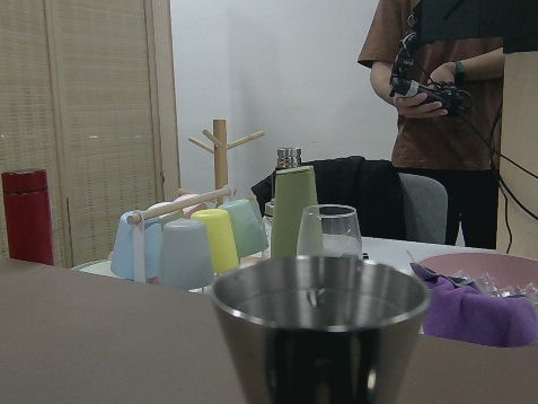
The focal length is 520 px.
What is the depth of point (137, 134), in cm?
192.4
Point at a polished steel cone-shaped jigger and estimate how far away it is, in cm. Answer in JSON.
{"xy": [325, 387], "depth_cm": 18.2}
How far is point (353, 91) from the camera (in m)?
2.506
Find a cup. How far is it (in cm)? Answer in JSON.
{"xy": [185, 269], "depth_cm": 69.2}
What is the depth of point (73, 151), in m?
1.704
